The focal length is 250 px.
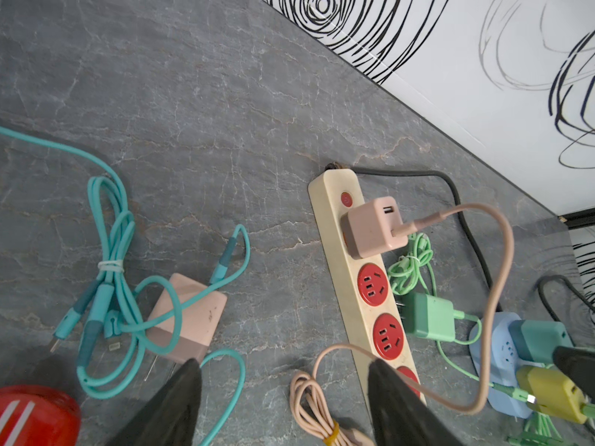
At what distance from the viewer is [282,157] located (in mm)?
262

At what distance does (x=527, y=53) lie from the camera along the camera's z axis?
369mm

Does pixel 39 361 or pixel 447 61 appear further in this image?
pixel 447 61

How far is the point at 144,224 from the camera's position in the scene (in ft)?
0.60

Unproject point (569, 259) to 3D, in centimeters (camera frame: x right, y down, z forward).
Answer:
(59.3, 7.6, 57.5)

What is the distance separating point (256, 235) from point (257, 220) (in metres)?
0.01

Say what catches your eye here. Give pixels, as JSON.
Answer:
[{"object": "pink cable", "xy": [424, 223]}, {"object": "loose pink charger", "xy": [186, 319]}]

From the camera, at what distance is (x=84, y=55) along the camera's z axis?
191 mm

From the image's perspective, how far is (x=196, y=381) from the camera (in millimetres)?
86

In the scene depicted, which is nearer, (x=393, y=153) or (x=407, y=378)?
(x=407, y=378)

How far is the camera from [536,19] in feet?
1.10

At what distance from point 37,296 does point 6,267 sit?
0.075 ft

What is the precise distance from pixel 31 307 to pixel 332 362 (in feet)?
0.73

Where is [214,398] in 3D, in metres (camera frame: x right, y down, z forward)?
(-0.060, 0.119, 0.176)

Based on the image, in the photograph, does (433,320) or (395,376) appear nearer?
(395,376)

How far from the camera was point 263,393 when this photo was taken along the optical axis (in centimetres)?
19.3

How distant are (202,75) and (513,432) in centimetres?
54.0

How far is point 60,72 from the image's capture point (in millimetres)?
180
